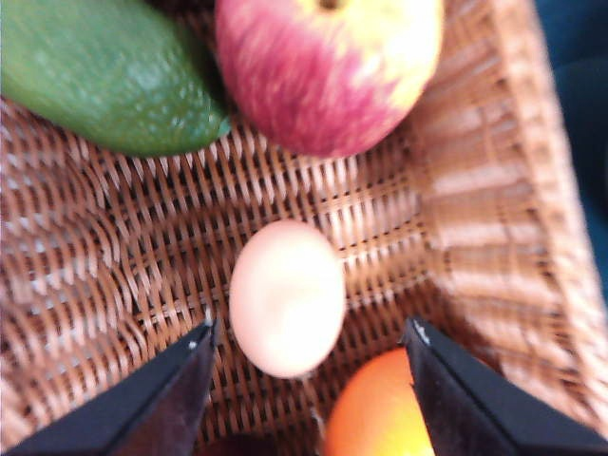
### The egg at (287, 295) or the apple at (327, 66), farther from camera?
egg

### Less than 30 centimeters from the camera: is that where the basket at (476, 219) is?
yes

### If I'm looking through this camera, how far away is the green fruit at (104, 77)? (in cm)
12.9

### Tell me the distance from the viewpoint to the orange at (379, 412). (in cm)
14.5

### Which lies at the greater depth: the surface at (85, 308) or the surface at (378, 126)?
surface at (85, 308)

